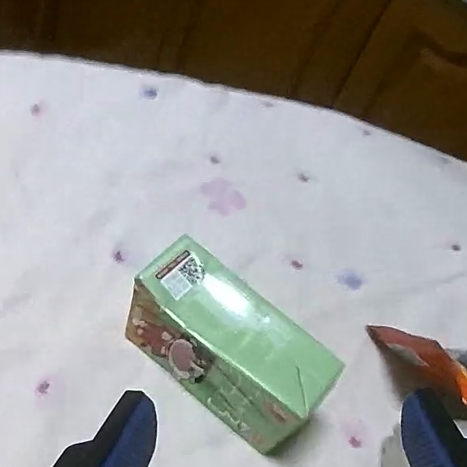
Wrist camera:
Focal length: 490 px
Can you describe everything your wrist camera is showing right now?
A green carton with printed pictures and a QR code lies on a pale cloth scattered with small pink and blue marks. To the right is a shiny orange-red item that looks like packaging, partly cut off by the edge of the view. Dark gripper fingers show at the bottom, and a brown wooden surface runs along the top.
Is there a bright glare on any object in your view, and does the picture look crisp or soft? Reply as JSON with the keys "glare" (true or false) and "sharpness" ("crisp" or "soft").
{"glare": true, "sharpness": "soft"}
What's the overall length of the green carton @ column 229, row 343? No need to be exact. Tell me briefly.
Roughly 9 cm.
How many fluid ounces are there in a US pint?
There are 16 US fluid ounces in a US pint.
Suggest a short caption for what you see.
Green carton on a patterned white cloth
